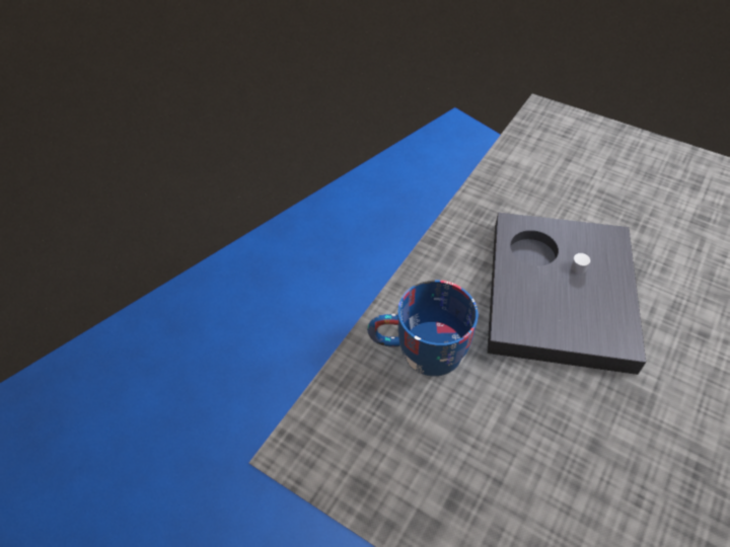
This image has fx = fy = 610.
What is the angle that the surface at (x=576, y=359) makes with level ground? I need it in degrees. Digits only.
90
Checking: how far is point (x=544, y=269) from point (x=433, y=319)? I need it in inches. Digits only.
5.3
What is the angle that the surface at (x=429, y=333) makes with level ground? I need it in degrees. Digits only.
0
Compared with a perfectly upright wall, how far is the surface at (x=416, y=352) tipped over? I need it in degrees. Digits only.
2
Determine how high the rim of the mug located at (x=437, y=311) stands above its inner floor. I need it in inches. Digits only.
2.4
